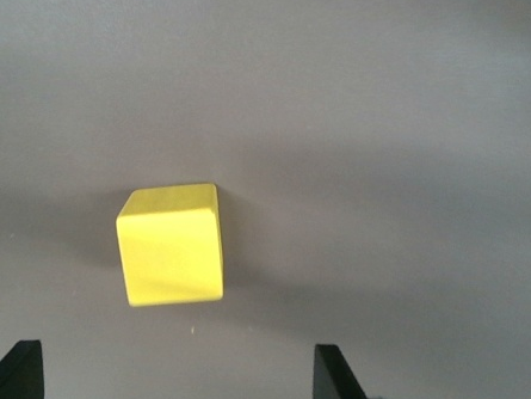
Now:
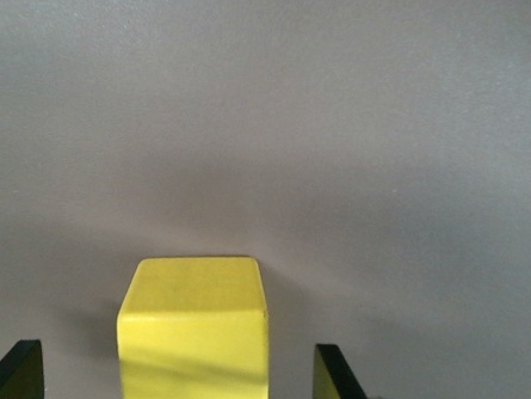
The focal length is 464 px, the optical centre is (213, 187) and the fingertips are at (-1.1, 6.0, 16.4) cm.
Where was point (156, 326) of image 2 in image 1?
[143, 221]
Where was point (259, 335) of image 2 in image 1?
[212, 222]
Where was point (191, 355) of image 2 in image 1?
[166, 237]
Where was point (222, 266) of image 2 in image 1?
[189, 189]
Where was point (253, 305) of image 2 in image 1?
[206, 205]
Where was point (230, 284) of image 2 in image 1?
[193, 196]
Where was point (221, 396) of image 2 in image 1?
[189, 264]
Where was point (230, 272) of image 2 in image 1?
[194, 191]
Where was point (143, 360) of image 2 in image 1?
[135, 244]
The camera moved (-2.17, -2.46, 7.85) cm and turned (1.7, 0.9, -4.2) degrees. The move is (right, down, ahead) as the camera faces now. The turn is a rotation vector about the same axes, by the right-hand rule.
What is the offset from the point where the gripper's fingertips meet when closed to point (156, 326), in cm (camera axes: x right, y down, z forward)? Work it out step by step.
In image 1: (143, 221)
Lens distortion: small
Without the rotation = (143, 221) rotated by (-1.7, -0.9, 4.2) degrees = (133, 229)
Disparity in y = 229 − 326 = -97 px
Pixels from centre = 229 − 187 = 42 px
Depth = (focal length × move down − pixels from centre × move ahead) ÷ disparity = (464 × (-2.46) − 42 × 7.85) ÷ (-97) = (-1141.44 − 329.7) ÷ (-97) = -1471.14 ÷ (-97) = 15.2 cm
Right of the camera = (x − centre x) × depth ÷ focal length = (156 − 213) × 15.2 ÷ 464 = -1.9 cm
Down from the camera = (y − centre y) × depth ÷ focal length = (326 − 187) × 15.2 ÷ 464 = 4.6 cm
From the fingertips = (right, down, depth) − fingertips = (-1.9, 4.6, 15.2) − (-1.1, 6.0, 16.4) = (-0.8, -1.4, -1.2) cm
Would closing now pinch that exact spot? maybe
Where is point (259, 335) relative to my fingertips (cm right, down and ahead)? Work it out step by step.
In image 1: (212, 222)
Lens distortion: small
Without the rotation = (212, 222) rotated by (-1.7, -0.9, 4.2) degrees = (202, 235)
Disparity in y = 235 − 335 = -100 px
Pixels from centre = 235 − 187 = 48 px
Depth = (focal length × move down − pixels from centre × move ahead) ÷ disparity = (464 × (-2.46) − 48 × 7.85) ÷ (-100) = (-1141.44 − 376.8) ÷ (-100) = -1518.24 ÷ (-100) = 15.2 cm
Right of the camera = (x − centre x) × depth ÷ focal length = (259 − 213) × 15.2 ÷ 464 = 1.5 cm
Down from the camera = (y − centre y) × depth ÷ focal length = (335 − 187) × 15.2 ÷ 464 = 4.8 cm
From the fingertips = (right, down, depth) − fingertips = (1.5, 4.8, 15.2) − (-1.1, 6.0, 16.4) = (2.6, -1.2, -1.2) cm
Would closing now pinch that exact spot? maybe
